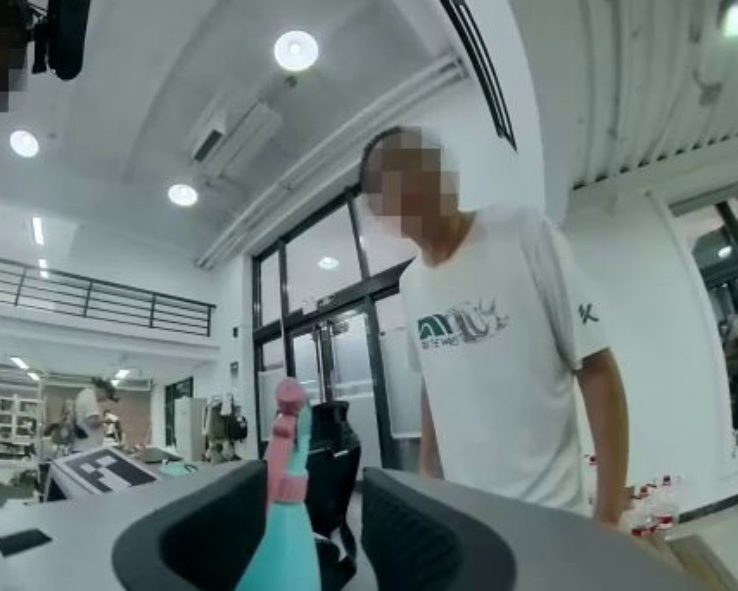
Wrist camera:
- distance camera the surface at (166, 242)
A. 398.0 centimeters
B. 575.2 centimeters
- A.
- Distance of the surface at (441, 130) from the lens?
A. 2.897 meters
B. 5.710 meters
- A.
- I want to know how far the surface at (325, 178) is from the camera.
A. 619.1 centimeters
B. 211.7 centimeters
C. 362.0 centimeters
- C.
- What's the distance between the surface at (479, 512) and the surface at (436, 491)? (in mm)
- 18 millimeters.
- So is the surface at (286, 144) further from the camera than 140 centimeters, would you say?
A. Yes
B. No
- A.
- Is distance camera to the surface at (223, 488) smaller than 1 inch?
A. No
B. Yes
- A.
